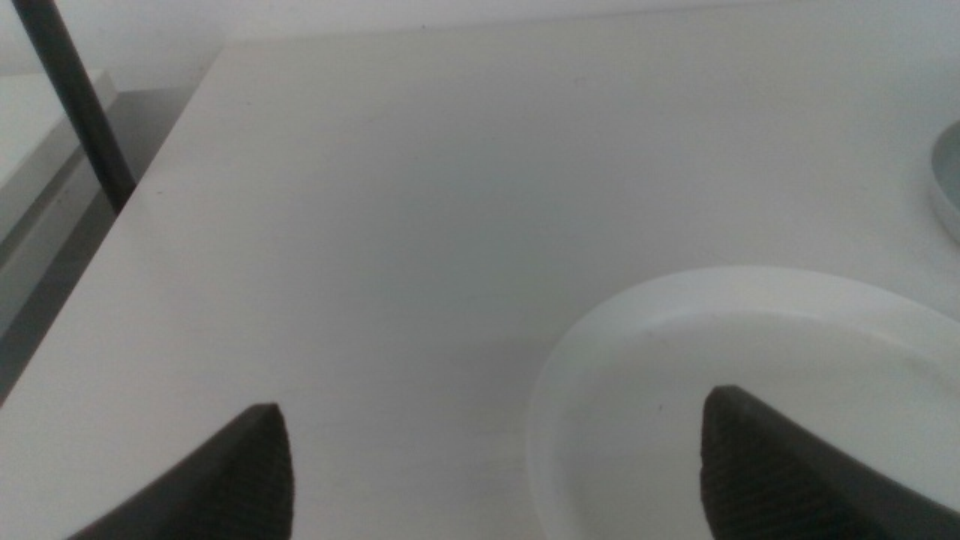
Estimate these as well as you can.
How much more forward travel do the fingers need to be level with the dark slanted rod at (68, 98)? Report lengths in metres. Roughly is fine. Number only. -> 0.28
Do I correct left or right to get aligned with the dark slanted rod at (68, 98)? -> left
